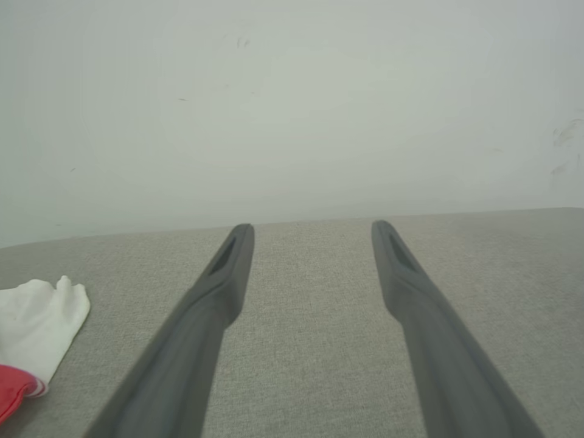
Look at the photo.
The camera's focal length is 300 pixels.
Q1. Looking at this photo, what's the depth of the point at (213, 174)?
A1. 59.2 centimetres

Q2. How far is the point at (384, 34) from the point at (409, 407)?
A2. 56.2 centimetres

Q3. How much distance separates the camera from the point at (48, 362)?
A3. 25.2 centimetres

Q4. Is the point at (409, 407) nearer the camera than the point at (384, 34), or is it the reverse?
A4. the point at (409, 407)

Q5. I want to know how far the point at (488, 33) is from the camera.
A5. 51.3 centimetres

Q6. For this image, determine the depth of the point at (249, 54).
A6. 50.3 centimetres

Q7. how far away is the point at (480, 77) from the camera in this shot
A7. 54.9 centimetres

